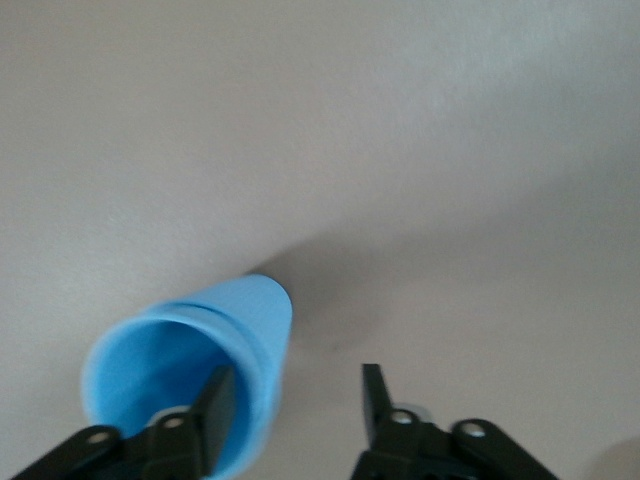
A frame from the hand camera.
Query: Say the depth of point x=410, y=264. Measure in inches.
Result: Maybe 10.9 in.
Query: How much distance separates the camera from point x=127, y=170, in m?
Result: It's 0.282 m away.
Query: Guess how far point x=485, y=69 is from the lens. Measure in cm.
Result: Somewhere near 25.0 cm.
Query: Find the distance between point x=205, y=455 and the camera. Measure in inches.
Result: Close to 4.7 in.
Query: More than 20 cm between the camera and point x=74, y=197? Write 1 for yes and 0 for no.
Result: 1
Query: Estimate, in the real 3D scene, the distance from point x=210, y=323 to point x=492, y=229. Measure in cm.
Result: Looks like 20.3 cm.
